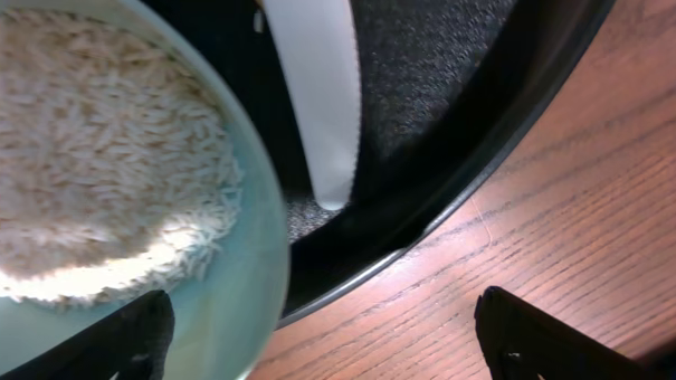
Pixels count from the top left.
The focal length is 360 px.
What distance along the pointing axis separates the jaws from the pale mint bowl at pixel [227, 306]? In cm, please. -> roughly 1.1 centimetres
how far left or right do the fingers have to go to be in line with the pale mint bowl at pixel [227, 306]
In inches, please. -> 1.1 inches left
